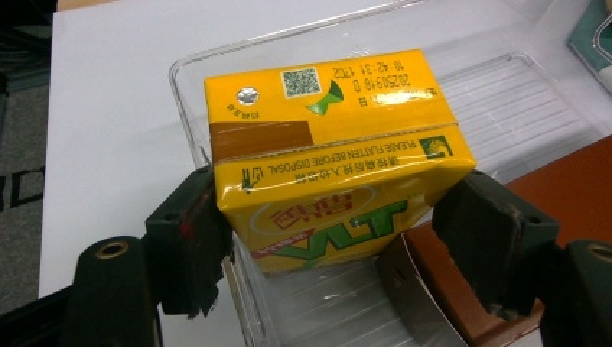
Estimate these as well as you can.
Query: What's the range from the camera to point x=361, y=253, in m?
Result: 0.140m.
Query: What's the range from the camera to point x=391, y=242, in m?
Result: 0.133m.
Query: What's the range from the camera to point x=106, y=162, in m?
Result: 0.208m.
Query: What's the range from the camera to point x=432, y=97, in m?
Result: 0.073m.
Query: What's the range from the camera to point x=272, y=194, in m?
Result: 0.065m.
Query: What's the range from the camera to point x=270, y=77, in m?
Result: 0.074m.
